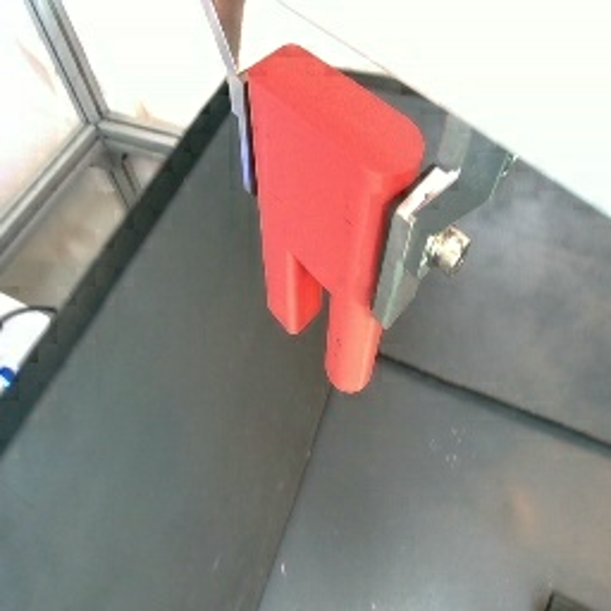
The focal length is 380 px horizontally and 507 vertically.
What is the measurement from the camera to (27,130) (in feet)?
2.15

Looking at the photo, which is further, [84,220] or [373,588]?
[84,220]

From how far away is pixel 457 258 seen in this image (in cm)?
10.7

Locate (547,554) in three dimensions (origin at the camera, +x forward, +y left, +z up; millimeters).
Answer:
(312, -210, -156)

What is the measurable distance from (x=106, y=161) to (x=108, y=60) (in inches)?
6.03

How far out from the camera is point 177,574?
27.5 centimetres

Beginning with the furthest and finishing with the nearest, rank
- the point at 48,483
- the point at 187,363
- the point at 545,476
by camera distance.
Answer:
the point at 545,476, the point at 187,363, the point at 48,483

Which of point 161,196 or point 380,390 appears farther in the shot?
point 380,390

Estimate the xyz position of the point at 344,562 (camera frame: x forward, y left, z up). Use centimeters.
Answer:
(32.6, -4.1, -16.7)

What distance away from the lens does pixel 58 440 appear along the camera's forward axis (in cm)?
24.1

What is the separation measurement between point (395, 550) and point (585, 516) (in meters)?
0.17

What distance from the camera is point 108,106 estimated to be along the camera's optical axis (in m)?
0.72

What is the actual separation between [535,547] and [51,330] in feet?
1.37

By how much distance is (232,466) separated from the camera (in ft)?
1.03

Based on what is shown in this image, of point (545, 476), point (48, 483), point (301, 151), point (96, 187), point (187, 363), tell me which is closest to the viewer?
point (301, 151)

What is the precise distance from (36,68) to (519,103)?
823 mm

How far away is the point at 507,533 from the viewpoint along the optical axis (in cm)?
32.2

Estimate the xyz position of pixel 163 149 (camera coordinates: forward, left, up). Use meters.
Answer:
(0.664, 0.241, 0.213)

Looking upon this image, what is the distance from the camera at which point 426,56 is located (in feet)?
0.24

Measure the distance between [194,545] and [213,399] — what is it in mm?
84

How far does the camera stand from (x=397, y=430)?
37.3 centimetres

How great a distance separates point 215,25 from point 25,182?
0.70 metres

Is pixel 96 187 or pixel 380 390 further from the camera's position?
pixel 96 187
